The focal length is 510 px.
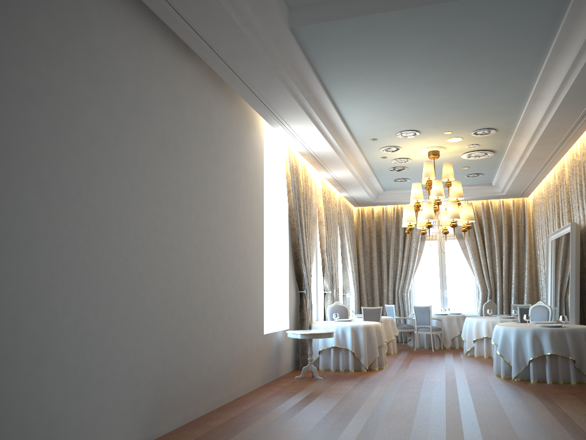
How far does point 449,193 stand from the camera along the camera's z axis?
10.3 meters

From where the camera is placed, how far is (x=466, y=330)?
1155cm

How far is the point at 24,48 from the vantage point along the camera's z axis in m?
3.58

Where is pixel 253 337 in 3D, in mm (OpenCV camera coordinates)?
(-591, 1738, 7538)

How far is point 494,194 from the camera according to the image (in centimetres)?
1400

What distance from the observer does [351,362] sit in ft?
30.1

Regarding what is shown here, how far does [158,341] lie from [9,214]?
2.15m

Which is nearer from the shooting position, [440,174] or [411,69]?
[411,69]

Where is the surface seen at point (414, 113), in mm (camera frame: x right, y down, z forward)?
(1998, -1752, 8378)

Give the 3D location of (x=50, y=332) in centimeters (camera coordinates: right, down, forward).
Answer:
(-176, 81, 368)

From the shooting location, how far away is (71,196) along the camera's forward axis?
13.0ft

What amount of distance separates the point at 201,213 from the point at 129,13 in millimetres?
2322

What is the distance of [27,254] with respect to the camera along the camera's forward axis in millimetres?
3515

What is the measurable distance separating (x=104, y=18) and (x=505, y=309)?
12917 mm

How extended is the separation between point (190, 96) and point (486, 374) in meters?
6.67

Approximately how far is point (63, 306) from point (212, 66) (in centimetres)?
340

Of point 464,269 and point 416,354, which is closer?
point 416,354

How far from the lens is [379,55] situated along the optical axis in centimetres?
633

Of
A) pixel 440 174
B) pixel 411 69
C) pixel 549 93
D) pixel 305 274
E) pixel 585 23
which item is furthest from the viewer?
pixel 440 174

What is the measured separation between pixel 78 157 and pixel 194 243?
6.82ft

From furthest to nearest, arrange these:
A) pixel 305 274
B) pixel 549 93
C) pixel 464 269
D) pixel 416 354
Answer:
1. pixel 464 269
2. pixel 416 354
3. pixel 305 274
4. pixel 549 93

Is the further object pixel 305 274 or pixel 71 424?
pixel 305 274

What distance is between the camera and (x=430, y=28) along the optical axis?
18.7 ft
